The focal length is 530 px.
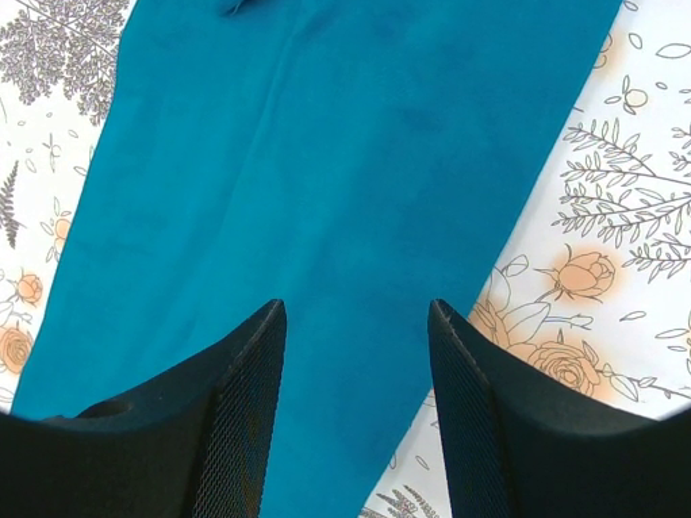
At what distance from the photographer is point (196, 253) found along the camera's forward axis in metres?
0.251

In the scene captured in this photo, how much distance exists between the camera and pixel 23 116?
0.288 meters

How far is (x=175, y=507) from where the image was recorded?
0.064 metres

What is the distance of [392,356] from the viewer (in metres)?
0.221

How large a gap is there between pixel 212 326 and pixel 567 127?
6.79 inches

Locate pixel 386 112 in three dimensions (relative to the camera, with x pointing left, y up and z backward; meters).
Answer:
(-0.016, 0.058, -0.209)

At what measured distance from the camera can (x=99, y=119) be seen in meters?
0.269

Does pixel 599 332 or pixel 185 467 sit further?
pixel 599 332

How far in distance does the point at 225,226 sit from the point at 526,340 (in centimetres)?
13.8

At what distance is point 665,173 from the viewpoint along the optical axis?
0.586ft

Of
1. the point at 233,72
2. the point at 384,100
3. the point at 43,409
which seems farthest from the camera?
the point at 43,409

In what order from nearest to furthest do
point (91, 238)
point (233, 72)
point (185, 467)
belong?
1. point (185, 467)
2. point (233, 72)
3. point (91, 238)

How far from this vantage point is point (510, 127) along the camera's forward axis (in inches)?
7.62

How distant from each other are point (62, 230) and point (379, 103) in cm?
18.7

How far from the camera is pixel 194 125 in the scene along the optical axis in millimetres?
245

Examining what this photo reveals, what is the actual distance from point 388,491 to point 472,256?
10.9cm

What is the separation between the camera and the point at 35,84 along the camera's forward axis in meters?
0.283

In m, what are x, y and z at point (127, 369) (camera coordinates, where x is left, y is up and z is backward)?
(0.110, -0.056, -0.273)

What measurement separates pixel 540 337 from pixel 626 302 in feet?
0.109

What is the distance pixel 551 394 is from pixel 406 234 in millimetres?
134

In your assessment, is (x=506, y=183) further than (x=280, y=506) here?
No

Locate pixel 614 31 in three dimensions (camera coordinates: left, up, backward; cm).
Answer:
(-9.4, 7.9, -17.9)

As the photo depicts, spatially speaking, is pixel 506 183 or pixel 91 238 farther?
pixel 91 238
